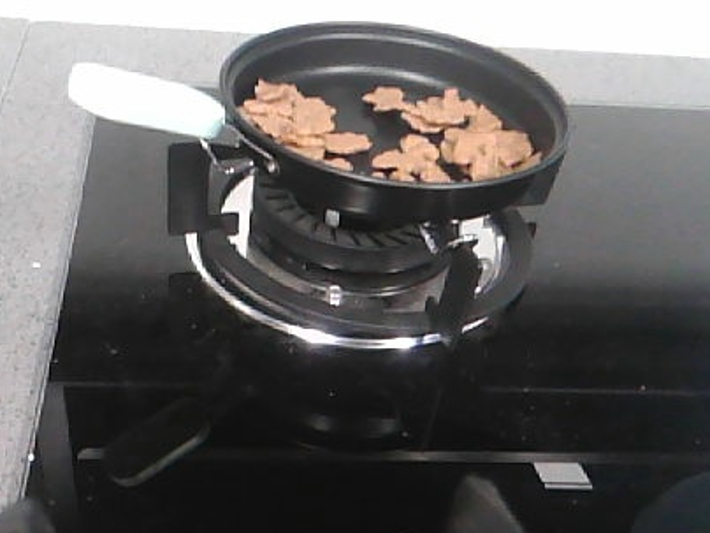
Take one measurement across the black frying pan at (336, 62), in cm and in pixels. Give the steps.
Actual size ≈ 20.9 cm
Edges: (73, 73), (562, 154)
Size in the image = sqrt((562 - 73)^2 + (154 - 73)^2) = 496 px
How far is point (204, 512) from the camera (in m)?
0.333
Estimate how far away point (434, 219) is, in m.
0.361
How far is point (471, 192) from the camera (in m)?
0.350
